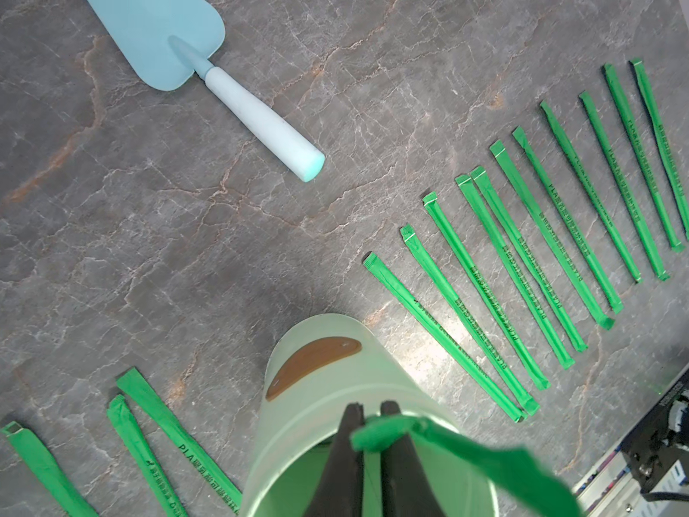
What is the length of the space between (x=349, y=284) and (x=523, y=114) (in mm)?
247

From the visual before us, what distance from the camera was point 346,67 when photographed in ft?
0.837

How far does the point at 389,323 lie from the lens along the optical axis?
0.888 ft

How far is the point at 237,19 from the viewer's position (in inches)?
9.37

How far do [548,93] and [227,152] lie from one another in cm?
33.0

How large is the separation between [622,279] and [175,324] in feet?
1.547

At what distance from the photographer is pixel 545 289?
0.981ft

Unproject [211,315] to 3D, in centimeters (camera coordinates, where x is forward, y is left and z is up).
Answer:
(24.3, 10.6, -4.2)

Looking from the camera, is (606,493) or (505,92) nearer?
(505,92)

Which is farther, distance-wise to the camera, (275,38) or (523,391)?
(523,391)

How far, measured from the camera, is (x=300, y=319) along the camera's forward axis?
256mm

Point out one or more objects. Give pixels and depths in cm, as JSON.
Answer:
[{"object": "pale blue trowel", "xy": [154, 44], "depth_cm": 22.1}]

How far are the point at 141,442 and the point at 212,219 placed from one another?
166 mm

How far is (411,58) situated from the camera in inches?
10.46

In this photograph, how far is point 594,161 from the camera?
1.015ft

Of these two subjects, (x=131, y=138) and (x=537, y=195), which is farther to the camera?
(x=537, y=195)

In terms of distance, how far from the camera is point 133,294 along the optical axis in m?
0.232

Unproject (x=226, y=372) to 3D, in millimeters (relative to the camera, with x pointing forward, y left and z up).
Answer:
(246, 95, -87)
